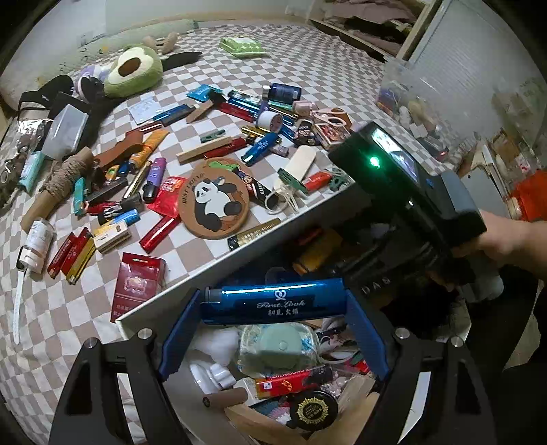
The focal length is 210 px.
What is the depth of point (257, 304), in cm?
10.5
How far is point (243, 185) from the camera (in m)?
0.28
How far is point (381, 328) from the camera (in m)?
0.07
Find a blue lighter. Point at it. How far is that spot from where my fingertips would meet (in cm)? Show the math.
Where the fingertips would meet: pixel (271, 289), depth ≈ 13.1 cm
Blue lighter: pixel (273, 301), depth ≈ 10.5 cm
Forward = object depth − fingertip depth = 10.5 − 13.1 = -2.6 cm
Right of the fingertips ≈ 0.1 cm
Down from the fingertips ≈ 0.0 cm
Total distance = √(forward² + right² + down²) = √((-2.6)² + 0.1² + 0.0²) = 2.6 cm
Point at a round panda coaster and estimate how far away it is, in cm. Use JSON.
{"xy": [213, 200], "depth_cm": 26.8}
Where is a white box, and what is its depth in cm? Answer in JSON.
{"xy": [212, 270], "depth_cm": 14.2}
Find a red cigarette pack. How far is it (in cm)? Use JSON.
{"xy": [136, 284], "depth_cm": 20.0}
